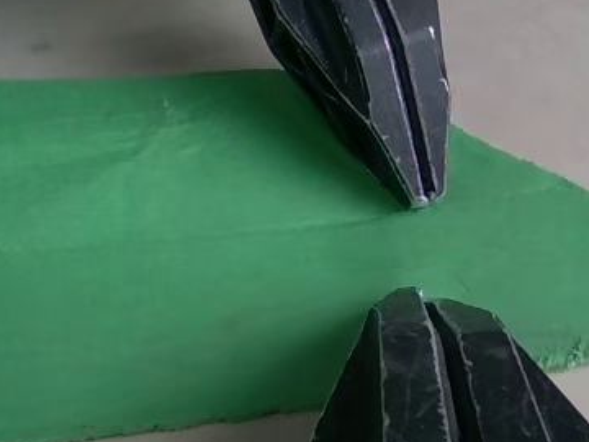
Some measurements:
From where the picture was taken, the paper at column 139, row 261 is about eleven centimetres away.
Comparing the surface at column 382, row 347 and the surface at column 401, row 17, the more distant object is the surface at column 401, row 17.
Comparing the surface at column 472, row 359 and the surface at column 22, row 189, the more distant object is the surface at column 22, row 189.
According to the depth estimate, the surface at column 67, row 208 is twelve centimetres from the camera.
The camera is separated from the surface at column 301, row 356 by ten centimetres.
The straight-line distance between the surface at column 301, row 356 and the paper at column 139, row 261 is three centimetres.
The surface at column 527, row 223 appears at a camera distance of eleven centimetres.
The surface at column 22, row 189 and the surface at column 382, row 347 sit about eight centimetres from each other.
